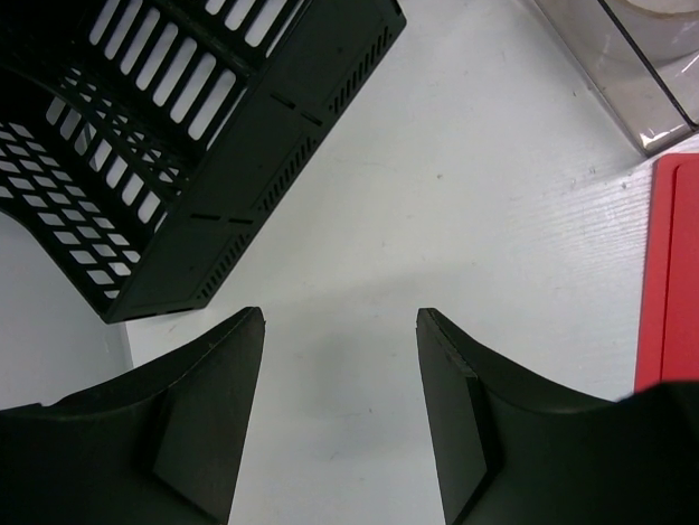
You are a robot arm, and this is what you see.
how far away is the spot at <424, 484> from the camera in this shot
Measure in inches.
about 10.8 in
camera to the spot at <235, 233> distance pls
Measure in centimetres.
about 29.6 cm
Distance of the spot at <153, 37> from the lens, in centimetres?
about 35.1 cm
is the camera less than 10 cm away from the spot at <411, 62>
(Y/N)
N
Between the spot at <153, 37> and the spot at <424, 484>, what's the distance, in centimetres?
about 38.9 cm
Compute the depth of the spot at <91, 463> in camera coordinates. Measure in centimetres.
about 5.6 cm
